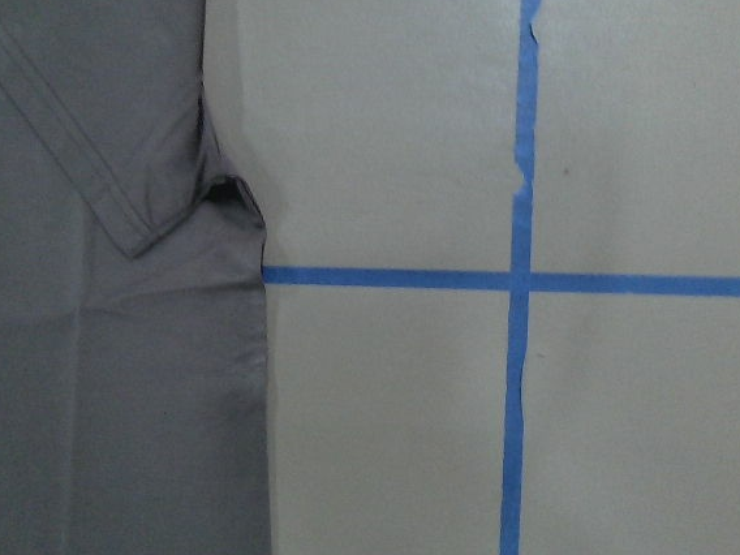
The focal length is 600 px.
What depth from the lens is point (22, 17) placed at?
0.344 meters

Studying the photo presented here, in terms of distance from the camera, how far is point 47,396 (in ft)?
1.113

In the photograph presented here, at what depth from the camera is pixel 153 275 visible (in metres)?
0.332

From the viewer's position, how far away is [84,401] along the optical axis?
13.26 inches

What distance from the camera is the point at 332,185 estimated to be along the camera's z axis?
32.3 centimetres

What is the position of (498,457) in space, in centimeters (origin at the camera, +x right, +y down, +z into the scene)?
(6.6, 9.3, 31.2)

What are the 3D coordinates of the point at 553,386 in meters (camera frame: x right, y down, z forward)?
(0.094, 0.056, 0.309)

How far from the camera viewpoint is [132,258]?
1.093 ft

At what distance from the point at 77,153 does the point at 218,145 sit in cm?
8.5

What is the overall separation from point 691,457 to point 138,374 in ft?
0.960

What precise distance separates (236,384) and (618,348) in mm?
201

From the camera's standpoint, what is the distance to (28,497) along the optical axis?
0.340m

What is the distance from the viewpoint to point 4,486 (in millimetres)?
342

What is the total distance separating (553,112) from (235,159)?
0.170 meters

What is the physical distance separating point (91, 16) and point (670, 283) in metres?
0.344

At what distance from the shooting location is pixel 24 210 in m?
0.342

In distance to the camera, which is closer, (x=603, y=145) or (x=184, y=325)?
(x=603, y=145)

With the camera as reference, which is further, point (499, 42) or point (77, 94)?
point (77, 94)

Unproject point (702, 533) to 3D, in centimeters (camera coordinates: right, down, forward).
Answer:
(16.6, 12.8, 30.0)

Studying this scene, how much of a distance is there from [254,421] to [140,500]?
0.080m
